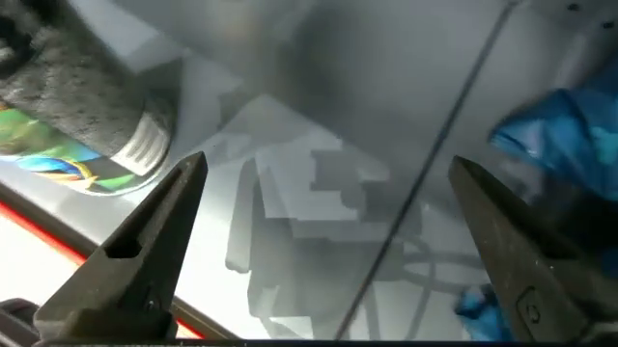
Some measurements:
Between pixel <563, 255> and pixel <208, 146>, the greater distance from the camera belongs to pixel <208, 146>.
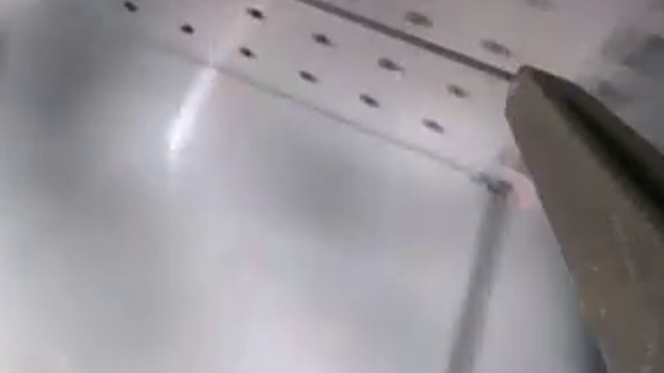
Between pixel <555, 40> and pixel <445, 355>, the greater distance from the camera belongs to pixel <445, 355>.
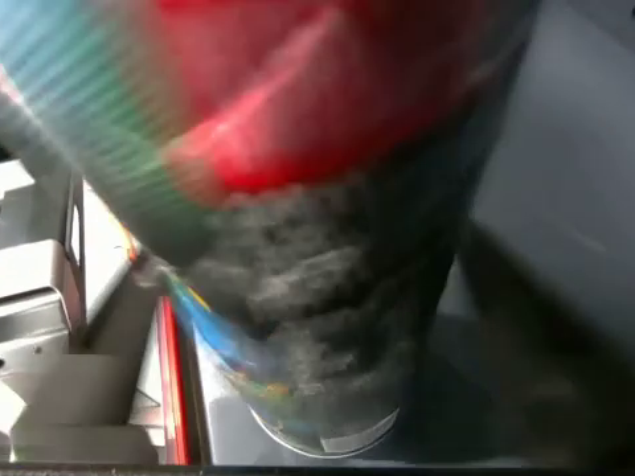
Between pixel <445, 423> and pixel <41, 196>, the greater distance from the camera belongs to pixel <41, 196>.
